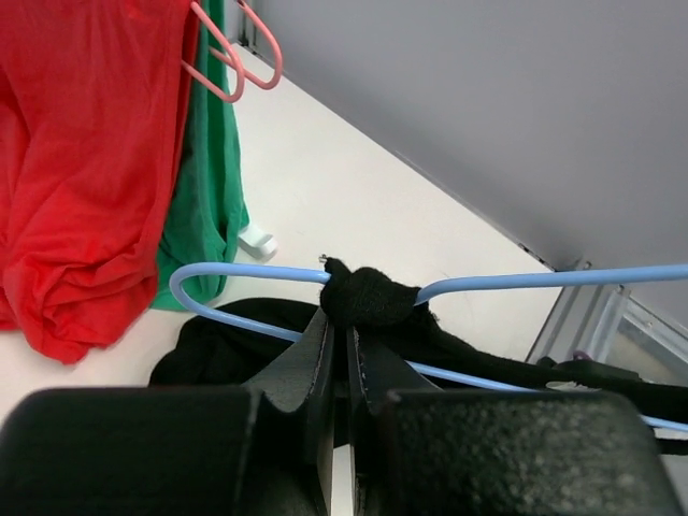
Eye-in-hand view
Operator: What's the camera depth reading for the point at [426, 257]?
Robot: 60.7 cm
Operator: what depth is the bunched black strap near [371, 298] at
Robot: 12.4 cm
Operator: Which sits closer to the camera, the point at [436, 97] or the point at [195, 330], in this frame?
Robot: The point at [195, 330]
